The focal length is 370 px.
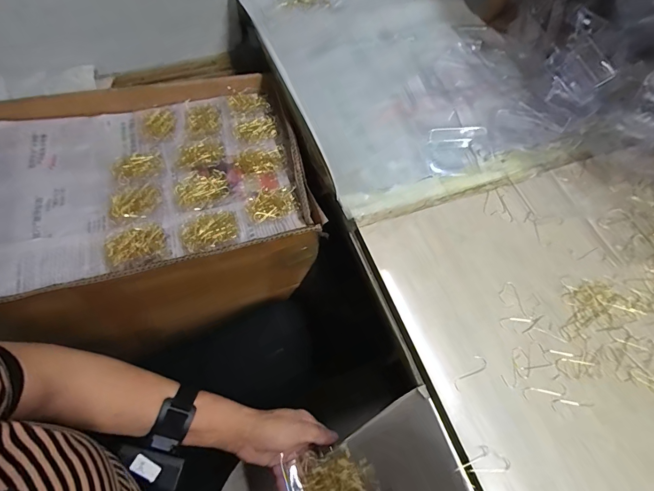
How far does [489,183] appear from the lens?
18.94 inches

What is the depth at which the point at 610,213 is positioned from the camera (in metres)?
0.467

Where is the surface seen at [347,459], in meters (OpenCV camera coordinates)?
(0.021, 0.232, 0.399)

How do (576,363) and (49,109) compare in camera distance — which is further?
(49,109)

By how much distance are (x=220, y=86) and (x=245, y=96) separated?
0.145 ft

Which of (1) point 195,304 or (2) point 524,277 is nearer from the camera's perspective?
(2) point 524,277

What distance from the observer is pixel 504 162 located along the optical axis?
1.639ft

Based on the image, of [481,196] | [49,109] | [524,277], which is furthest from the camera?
[49,109]

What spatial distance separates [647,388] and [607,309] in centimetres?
7.9

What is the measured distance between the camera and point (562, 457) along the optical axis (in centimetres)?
33.0

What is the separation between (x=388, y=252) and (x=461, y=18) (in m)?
0.454

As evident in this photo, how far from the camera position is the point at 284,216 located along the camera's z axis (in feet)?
1.543

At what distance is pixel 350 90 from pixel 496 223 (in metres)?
0.280

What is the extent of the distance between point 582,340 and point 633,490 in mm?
126

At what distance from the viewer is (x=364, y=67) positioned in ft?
1.876

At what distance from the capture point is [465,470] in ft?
1.073

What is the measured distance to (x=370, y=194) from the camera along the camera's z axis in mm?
461

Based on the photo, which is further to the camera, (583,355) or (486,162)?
(486,162)

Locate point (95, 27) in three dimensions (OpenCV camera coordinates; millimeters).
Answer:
(-364, -341, 553)

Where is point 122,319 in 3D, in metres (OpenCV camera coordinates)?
(-0.269, 0.097, 0.466)

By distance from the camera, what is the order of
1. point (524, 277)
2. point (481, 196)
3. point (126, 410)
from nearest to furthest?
point (126, 410)
point (524, 277)
point (481, 196)

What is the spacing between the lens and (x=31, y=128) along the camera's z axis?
51.8 centimetres

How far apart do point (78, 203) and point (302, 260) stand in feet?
1.003
